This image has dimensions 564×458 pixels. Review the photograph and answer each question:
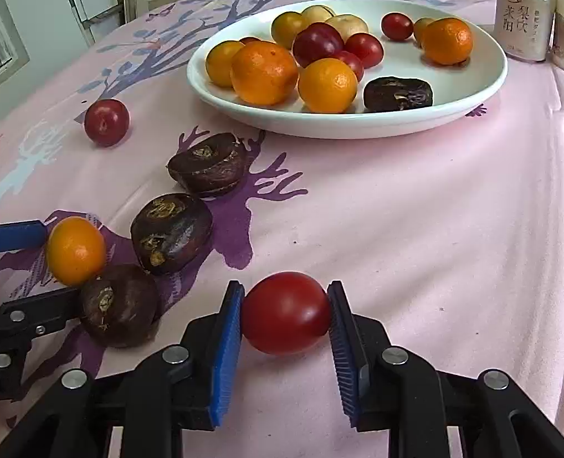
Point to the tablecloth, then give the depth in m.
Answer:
(423, 215), 0.159 m

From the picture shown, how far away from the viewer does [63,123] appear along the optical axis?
0.298 meters

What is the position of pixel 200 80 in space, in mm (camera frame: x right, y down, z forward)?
(-61, -110, 233)

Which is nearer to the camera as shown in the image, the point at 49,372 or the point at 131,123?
the point at 49,372

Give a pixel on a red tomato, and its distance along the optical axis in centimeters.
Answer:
[285,313], 10.8 centimeters

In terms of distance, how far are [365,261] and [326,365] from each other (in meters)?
0.050

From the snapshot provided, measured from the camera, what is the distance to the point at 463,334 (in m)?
0.120

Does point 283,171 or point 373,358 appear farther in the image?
point 283,171

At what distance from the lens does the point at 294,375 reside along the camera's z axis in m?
0.124

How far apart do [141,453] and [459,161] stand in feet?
0.651

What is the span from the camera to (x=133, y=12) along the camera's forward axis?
113.9 centimetres

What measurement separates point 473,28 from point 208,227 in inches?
10.99

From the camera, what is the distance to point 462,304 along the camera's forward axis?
0.420ft

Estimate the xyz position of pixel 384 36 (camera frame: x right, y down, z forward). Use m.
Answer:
(0.101, -0.188, 0.286)

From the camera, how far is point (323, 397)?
116 millimetres

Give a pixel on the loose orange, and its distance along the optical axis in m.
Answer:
[75,250], 0.147 m

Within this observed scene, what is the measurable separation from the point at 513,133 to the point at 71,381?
25.8cm

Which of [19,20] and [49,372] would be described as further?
[19,20]

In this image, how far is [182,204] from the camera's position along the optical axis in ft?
0.528

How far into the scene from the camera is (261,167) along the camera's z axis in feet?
0.657
